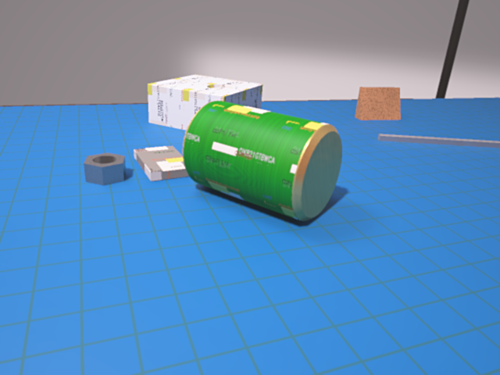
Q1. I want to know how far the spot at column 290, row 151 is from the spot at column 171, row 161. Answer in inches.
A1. 5.9 in

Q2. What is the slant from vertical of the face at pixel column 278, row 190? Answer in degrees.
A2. 8 deg

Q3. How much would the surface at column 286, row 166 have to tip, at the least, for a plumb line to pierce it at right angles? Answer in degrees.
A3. 69 deg

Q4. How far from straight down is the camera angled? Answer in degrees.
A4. 66 deg

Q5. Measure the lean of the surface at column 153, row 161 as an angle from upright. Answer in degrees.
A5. 90 deg

